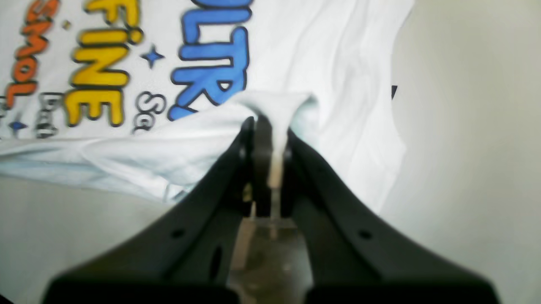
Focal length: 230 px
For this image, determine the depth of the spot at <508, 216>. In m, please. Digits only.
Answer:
0.183
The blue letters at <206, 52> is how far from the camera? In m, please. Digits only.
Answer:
0.227
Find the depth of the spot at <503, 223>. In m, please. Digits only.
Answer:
0.183
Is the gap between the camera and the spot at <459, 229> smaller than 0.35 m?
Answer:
yes
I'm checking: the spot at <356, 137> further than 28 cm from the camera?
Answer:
no
